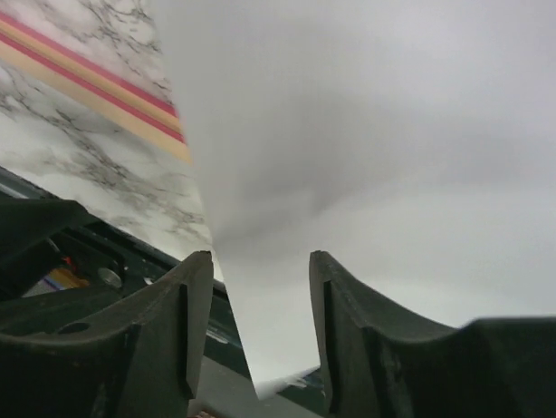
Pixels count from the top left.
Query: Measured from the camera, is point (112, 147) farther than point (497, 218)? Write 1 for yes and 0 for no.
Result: 1
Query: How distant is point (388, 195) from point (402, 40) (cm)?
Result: 7.4
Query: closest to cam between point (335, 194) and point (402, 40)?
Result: point (402, 40)
